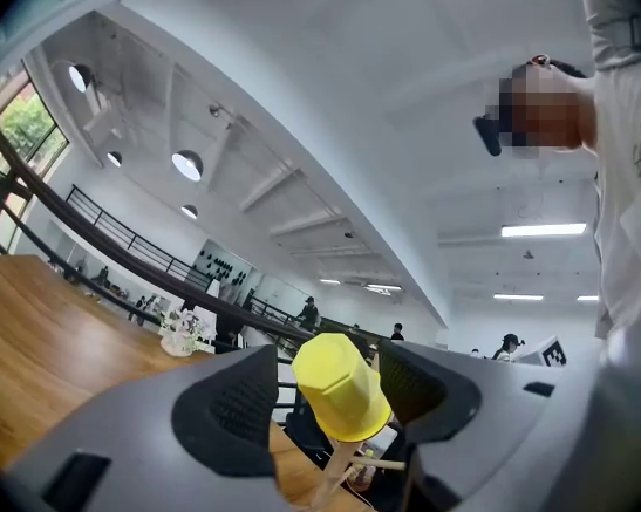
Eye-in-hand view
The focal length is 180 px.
Q1. What's the camera depth reading for pixel x=223, y=198, in cm?
A1. Around 575 cm.

Q2. What distance is there between pixel x=316, y=114 and pixel x=223, y=198, in cm?
A2. Around 571 cm.

Q3. Measure how far pixel x=329, y=244 and pixel x=409, y=135 are from each other. Report lengths in cm.
A3. Around 411 cm.

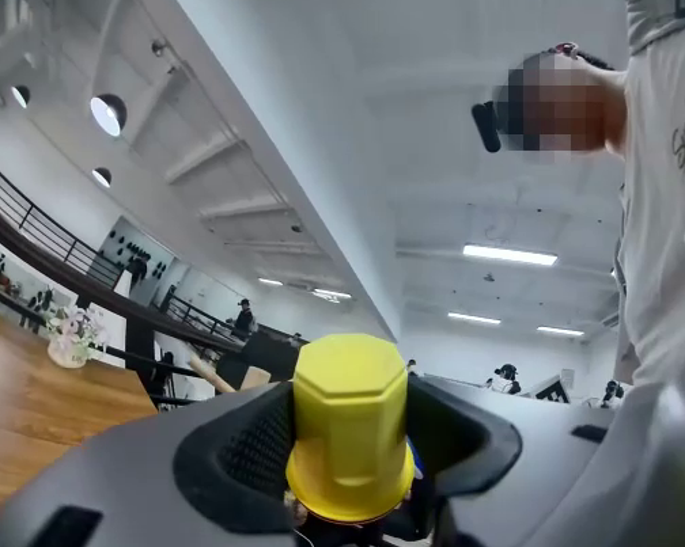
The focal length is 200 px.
Q4. What's the camera depth reading for pixel x=366, y=178, in cm?
A4. Around 248 cm.

Q5. What distance is there between pixel x=455, y=166 and pixel x=211, y=174, in cm?
A5. Around 484 cm.

Q6. Measure how far pixel x=189, y=117 and pixel x=355, y=261 are from each other. Report lengths in cm.
A6. Around 396 cm.

